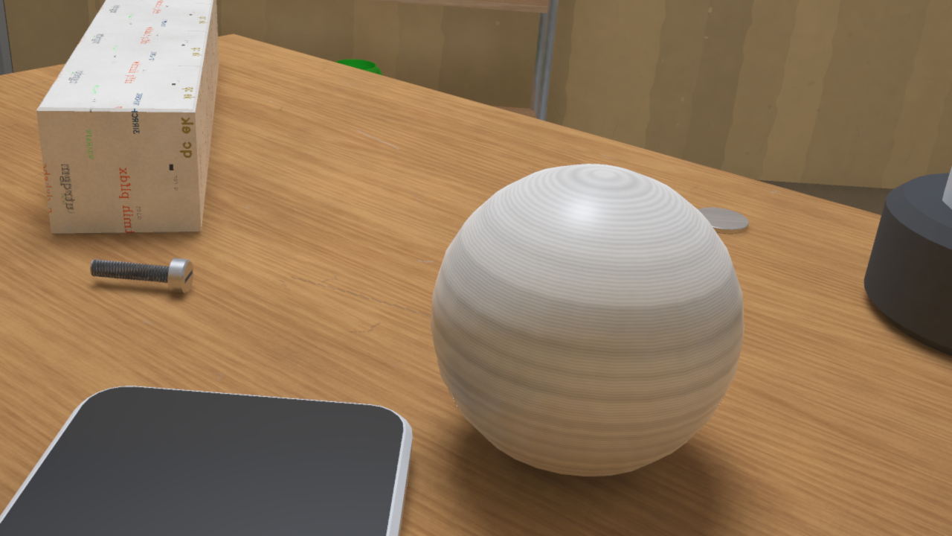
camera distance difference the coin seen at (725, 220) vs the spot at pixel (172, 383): 11.3 cm
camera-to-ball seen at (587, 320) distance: 17.8 cm
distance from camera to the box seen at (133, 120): 29.2 cm
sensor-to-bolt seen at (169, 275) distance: 27.0 cm
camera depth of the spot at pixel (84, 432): 20.2 cm
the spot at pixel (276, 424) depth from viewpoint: 20.9 cm
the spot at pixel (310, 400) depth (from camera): 21.8 cm
